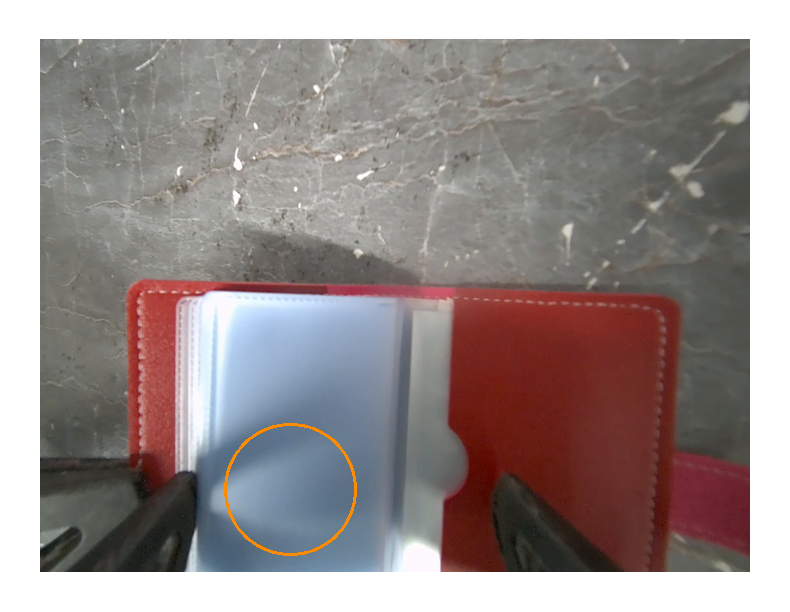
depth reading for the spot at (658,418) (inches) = 4
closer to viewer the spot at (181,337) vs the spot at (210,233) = spot at (181,337)
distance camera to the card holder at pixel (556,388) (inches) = 4
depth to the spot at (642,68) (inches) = 4
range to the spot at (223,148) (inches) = 5
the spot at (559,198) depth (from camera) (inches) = 4
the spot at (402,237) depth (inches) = 4
